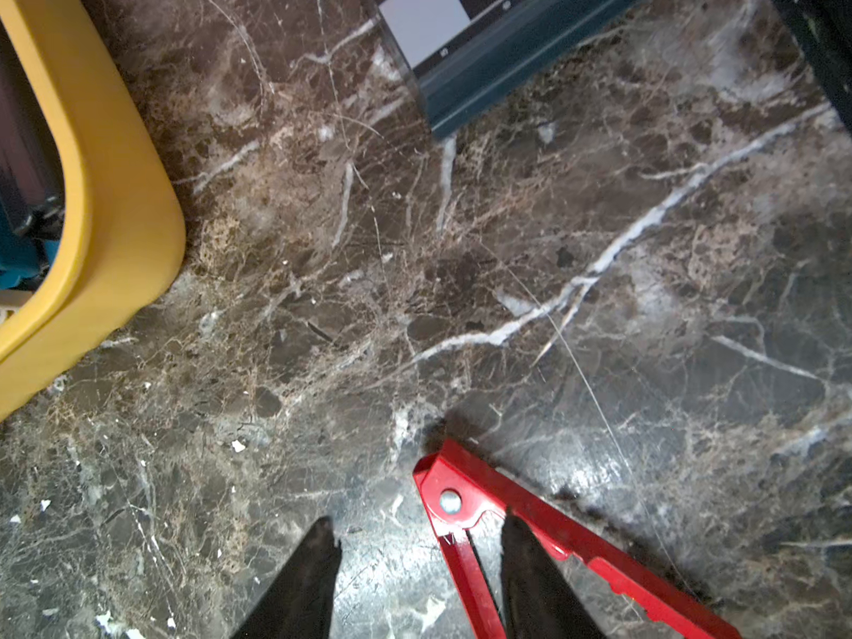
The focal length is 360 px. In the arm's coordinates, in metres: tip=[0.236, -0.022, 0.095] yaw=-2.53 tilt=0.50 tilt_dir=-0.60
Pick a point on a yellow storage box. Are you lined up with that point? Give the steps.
Yellow storage box: pixel (123, 238)
Going straight down, the gripper lands at: (444, 450)
Gap right in the image ~ -0.134 m
Gap up in the image ~ 0.086 m
Image right, in the arm's axes = (cos(yaw), sin(yaw)) = (cos(-2.53), sin(-2.53)) = (-0.819, -0.574)
Image up, in the arm's axes = (-sin(yaw), cos(yaw)) = (0.574, -0.819)
Move = gap right * image right + gap up * image up = -0.134 * (-0.819, -0.574) + 0.086 * (0.574, -0.819) = (0.159, 0.006) m
New position = tip + move = (0.236, -0.022) + (0.159, 0.006) = (0.395, -0.016) m
Distance to move = sqrt(0.159**2 + 0.006**2) = 0.159 m
Lined up (within 0.02 m)? 0.159 >= 0.02, so no
